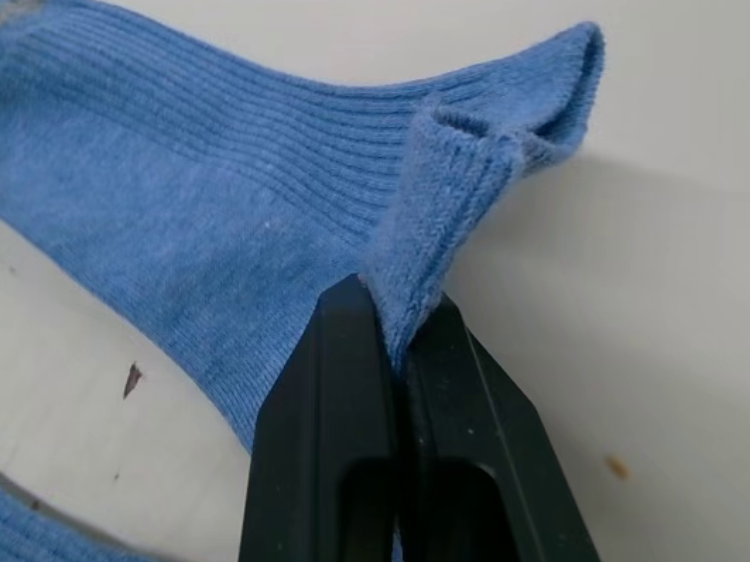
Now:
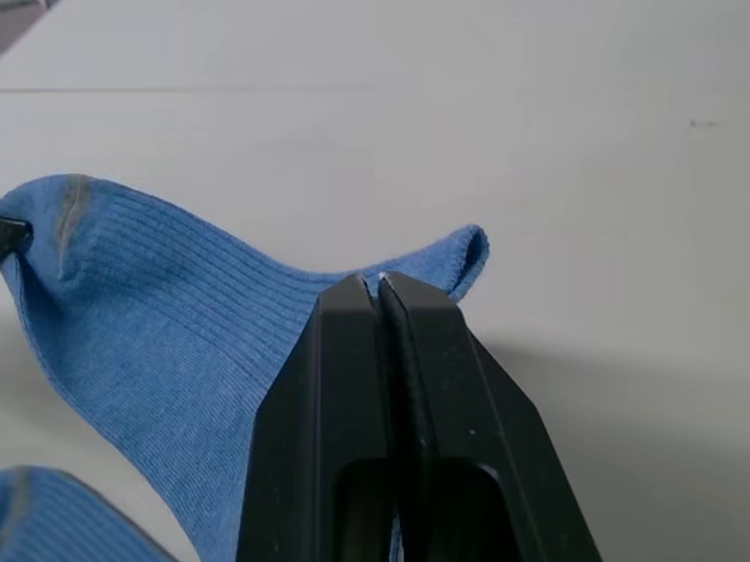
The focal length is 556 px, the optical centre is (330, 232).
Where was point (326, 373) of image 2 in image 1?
on the gripper
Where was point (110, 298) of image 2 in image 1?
moved
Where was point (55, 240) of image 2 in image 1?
moved
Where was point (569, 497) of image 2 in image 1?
on the gripper
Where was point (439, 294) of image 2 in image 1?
on the gripper
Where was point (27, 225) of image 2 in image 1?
moved
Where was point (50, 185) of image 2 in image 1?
moved
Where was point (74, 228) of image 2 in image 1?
moved
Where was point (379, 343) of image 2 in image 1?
on the gripper
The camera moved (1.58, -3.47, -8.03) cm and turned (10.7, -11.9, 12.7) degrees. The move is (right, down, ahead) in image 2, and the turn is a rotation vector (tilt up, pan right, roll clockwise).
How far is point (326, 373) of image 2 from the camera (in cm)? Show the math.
Match in image 1: it moves with the camera, so can't triangulate
Depth by eye ~ 6.5 cm
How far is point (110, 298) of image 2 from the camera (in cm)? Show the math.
Match in image 1: it moved, so can't triangulate
Depth by eye ~ 18.5 cm
